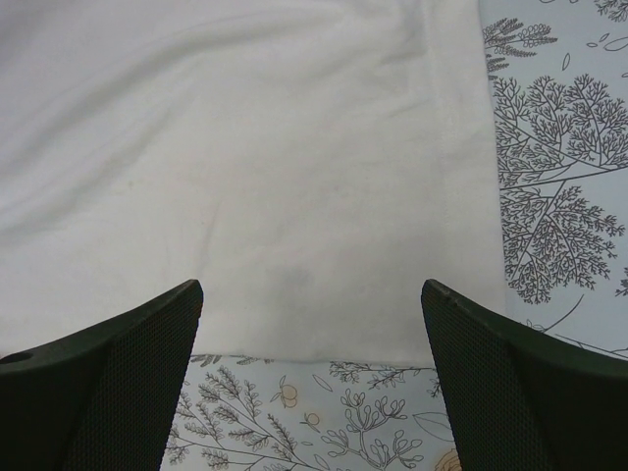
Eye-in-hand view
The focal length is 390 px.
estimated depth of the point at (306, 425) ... 221 millimetres
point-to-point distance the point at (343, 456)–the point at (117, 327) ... 170 millimetres
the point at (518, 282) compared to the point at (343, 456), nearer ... the point at (518, 282)
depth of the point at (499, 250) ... 187 millimetres
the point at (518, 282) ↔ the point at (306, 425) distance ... 140 millimetres
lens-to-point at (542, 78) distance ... 178 millimetres
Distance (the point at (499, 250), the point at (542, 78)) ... 83 millimetres
